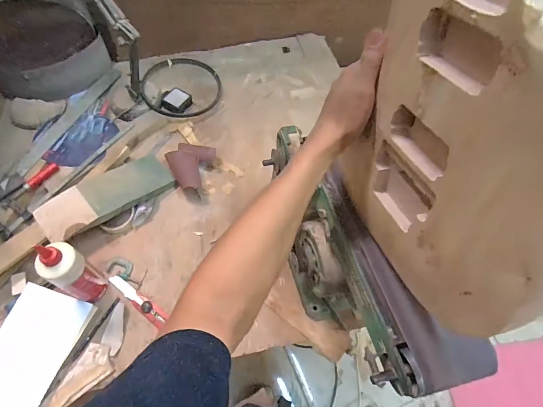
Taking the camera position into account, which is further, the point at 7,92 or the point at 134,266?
the point at 7,92

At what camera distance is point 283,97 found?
3.244 feet

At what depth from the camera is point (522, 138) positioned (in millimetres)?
249

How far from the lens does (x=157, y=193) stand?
2.573 ft

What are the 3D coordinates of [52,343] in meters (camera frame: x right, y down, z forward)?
(-0.503, 0.323, 0.720)

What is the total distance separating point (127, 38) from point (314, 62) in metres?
0.57

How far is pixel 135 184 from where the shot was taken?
786 millimetres

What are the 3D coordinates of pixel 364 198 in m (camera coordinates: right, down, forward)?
(0.123, -0.007, 0.463)

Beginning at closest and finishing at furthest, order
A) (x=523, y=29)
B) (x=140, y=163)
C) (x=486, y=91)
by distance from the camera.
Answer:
1. (x=523, y=29)
2. (x=486, y=91)
3. (x=140, y=163)

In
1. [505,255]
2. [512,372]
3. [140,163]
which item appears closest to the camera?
[505,255]

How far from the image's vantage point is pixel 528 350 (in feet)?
4.58

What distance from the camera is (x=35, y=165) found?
0.76 metres

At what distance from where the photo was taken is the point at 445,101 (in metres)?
0.29

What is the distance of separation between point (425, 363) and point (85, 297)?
0.60m

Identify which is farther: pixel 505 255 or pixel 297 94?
pixel 297 94

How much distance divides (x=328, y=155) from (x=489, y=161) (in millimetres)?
159

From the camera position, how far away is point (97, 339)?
0.63 meters

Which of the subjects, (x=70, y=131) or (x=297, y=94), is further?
(x=297, y=94)

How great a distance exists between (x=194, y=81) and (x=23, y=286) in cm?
68.1

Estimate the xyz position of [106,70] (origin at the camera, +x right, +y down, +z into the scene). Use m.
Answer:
(-0.499, -0.401, 0.962)

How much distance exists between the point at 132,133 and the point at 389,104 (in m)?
0.70

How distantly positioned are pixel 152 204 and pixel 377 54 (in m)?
0.59

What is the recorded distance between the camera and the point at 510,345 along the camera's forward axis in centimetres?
139.9
